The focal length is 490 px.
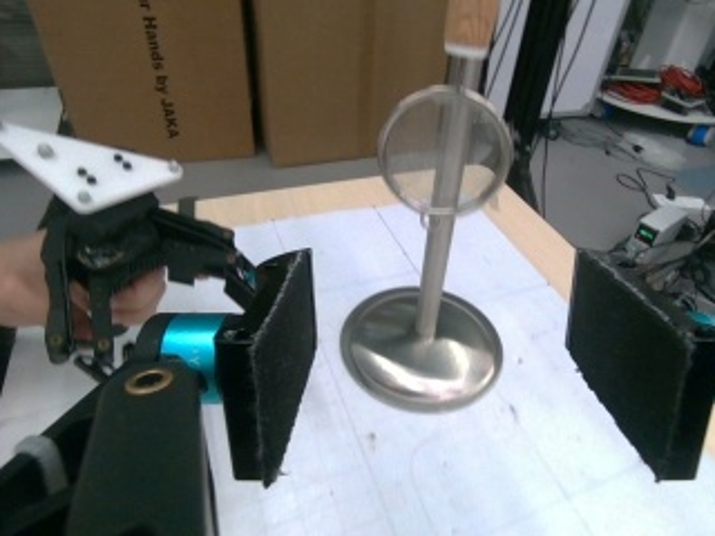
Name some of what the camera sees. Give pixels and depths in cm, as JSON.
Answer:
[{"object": "strainer", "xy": [445, 150], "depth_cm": 30.3}]

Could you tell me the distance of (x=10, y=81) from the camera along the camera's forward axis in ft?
7.938

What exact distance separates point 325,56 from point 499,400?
5.338ft

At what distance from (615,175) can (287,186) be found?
1.453m

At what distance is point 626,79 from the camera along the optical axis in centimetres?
246.0

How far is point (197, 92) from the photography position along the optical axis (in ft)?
5.932

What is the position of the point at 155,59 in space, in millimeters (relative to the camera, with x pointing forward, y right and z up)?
(1695, -684, 711)

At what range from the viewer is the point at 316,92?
183.3 centimetres

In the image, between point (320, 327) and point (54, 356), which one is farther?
point (320, 327)

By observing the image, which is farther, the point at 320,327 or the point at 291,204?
the point at 291,204

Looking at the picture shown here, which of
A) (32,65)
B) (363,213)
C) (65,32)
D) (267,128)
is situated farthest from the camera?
(32,65)

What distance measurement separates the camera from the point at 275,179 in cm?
193.0

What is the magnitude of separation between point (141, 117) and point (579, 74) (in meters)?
1.959

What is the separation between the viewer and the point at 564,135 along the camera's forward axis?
239.2cm

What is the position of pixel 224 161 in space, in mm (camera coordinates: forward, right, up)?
(2014, -535, 431)

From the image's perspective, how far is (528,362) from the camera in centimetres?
43.2

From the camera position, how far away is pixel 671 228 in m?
1.542

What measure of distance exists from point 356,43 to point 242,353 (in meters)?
1.879
